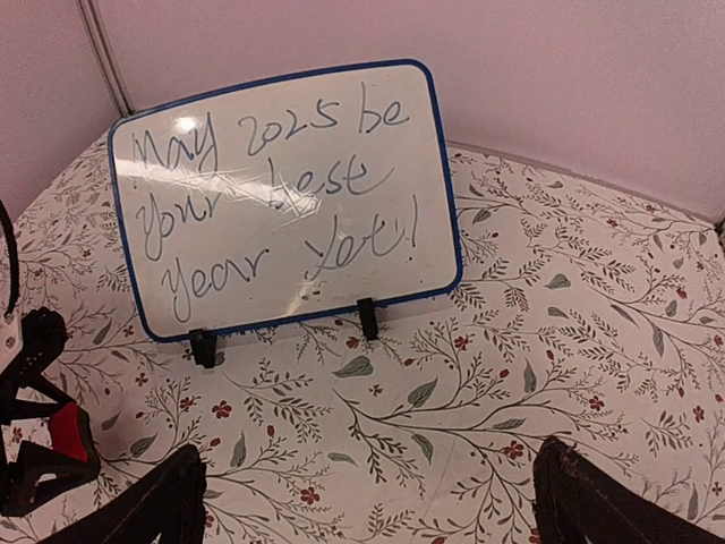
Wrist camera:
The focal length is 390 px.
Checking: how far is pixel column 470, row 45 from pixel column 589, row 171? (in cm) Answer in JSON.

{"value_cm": 25}

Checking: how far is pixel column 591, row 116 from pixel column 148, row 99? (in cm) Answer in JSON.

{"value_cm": 81}

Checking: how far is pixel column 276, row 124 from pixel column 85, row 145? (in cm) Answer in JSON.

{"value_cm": 65}

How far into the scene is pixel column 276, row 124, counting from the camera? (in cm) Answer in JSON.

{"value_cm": 30}

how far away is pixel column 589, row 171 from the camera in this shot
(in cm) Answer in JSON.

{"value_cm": 49}

